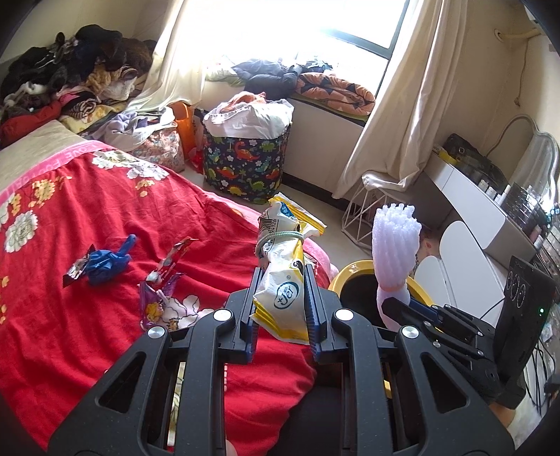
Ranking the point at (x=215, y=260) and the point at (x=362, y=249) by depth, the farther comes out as the point at (x=362, y=249).
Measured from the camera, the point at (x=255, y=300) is 86 millimetres away.
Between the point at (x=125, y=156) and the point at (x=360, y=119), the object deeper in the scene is the point at (x=360, y=119).
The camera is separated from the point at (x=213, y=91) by 1385 millimetres.
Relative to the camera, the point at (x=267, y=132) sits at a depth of 1058 millimetres.
